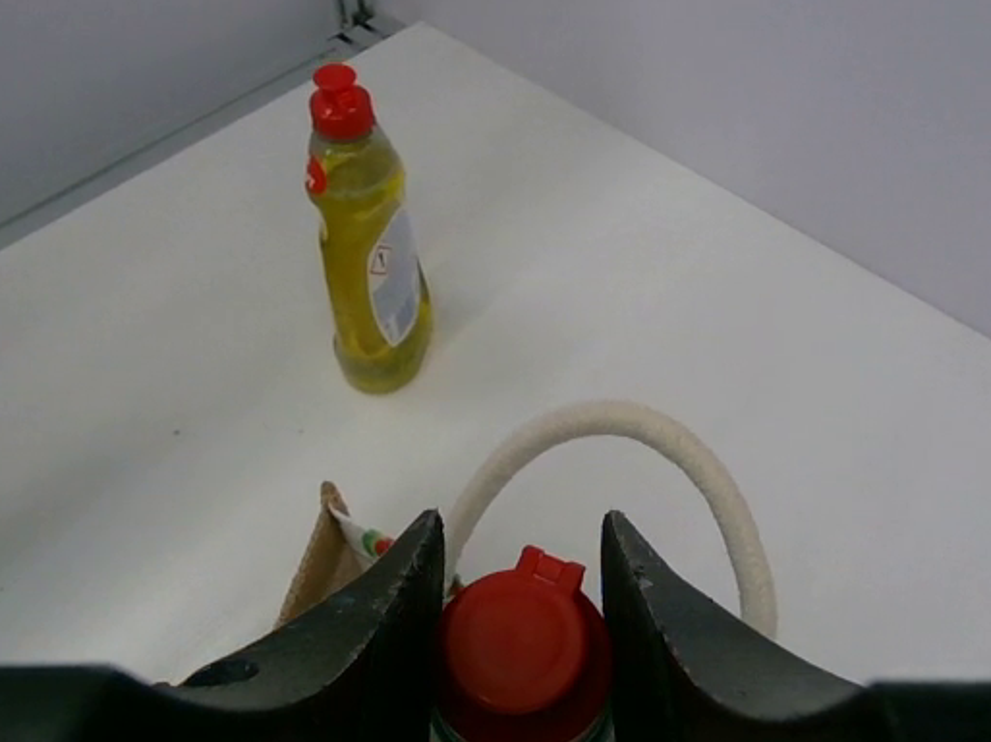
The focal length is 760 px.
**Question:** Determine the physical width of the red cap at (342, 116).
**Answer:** I'd estimate 1.1 inches.

